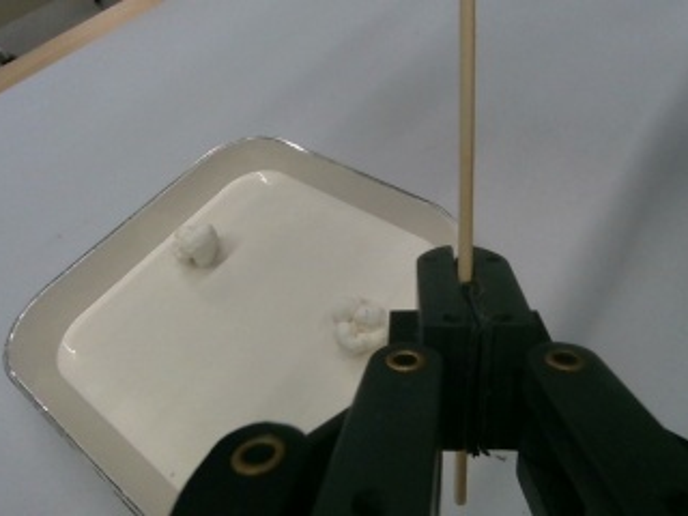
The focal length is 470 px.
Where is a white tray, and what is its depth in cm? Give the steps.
Pixel: (164, 351)
Opposite edges: (77, 444), (389, 187)
Span in pixels = √((389 - 77)² + (444 - 187)²) = 404 px
Actual span ≈ 15.3 cm
Distance = focal length × actual span / span in pixels = 470 × 15.3 / 404 = 17.8 cm
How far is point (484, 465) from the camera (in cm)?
15.5
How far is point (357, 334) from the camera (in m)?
0.176
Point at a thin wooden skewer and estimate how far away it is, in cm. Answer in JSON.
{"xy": [465, 263], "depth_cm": 9.3}
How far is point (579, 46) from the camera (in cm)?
28.8
